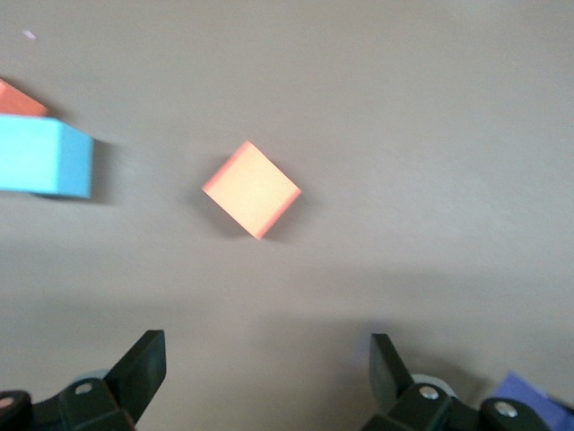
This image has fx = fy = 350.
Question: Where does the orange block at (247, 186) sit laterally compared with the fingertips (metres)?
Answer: Left 0.027 m.

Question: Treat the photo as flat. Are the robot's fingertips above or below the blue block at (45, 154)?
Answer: Below.

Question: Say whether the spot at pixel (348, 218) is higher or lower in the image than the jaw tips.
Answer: Higher.

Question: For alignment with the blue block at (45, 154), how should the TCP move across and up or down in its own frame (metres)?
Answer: Left 0.197 m / up 0.105 m.

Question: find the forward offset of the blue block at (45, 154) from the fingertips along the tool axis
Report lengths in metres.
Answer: 0.137 m.

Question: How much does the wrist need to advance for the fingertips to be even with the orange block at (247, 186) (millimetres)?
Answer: 151 mm.

